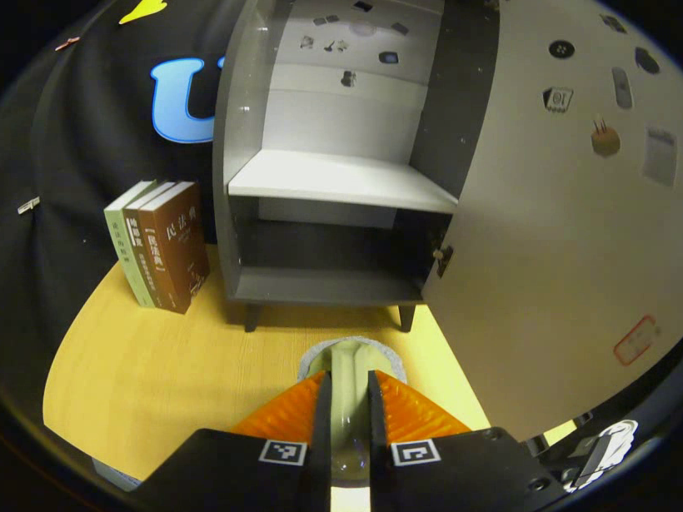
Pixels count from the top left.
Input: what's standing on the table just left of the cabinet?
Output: a few upright books
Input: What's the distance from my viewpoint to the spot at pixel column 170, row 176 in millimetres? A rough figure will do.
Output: 655 millimetres
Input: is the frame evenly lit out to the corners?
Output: no, corners go dark
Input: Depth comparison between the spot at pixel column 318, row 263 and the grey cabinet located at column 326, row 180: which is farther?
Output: the spot at pixel column 318, row 263
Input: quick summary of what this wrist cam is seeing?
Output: A gripper with orange fingers is over a round-edged wooden table, facing an open grey cabinet with a white shelf, with books to the left and a black cloth behind.
